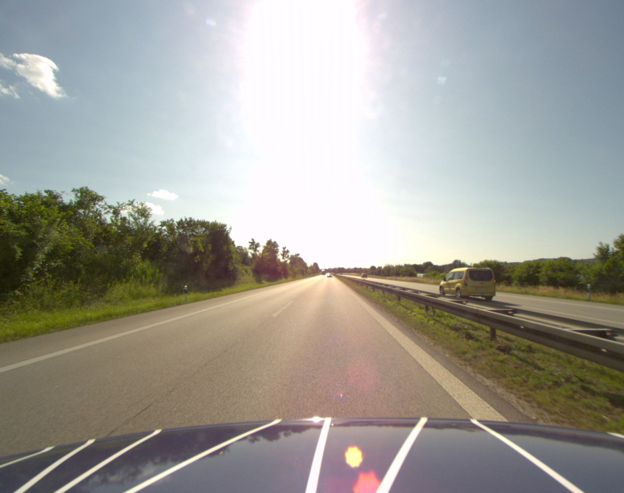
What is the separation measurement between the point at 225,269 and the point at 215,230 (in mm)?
4886

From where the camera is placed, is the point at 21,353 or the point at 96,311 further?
the point at 96,311

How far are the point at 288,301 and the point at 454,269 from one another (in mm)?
46978

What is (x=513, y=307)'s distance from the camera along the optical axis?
1244 cm

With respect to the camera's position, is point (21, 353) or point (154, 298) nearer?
point (21, 353)

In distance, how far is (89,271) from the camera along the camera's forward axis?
16.5 meters

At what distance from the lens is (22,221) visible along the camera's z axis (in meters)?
12.6

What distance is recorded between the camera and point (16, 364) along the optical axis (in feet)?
19.5

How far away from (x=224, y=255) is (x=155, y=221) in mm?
11413

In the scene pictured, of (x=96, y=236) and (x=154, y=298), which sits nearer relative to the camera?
(x=154, y=298)

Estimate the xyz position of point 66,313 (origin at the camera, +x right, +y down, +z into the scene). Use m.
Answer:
(-10.71, 2.98, 12.82)

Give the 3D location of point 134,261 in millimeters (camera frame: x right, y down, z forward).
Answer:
(-12322, 1149, 20602)

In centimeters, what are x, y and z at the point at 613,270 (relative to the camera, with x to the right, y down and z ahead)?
(2613, 209, 2291)

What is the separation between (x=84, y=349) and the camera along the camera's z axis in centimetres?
701

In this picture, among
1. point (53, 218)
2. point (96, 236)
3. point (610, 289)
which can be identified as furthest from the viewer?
point (610, 289)

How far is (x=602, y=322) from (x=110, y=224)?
29.2m

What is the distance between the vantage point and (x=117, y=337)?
322 inches

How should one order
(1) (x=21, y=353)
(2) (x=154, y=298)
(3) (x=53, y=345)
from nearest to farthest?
(1) (x=21, y=353) < (3) (x=53, y=345) < (2) (x=154, y=298)

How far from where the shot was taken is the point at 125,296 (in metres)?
16.7

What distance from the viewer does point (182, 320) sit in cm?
1095

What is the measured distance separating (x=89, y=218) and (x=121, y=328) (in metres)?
13.6

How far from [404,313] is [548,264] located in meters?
34.5

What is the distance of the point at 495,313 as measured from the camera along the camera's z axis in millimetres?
10600
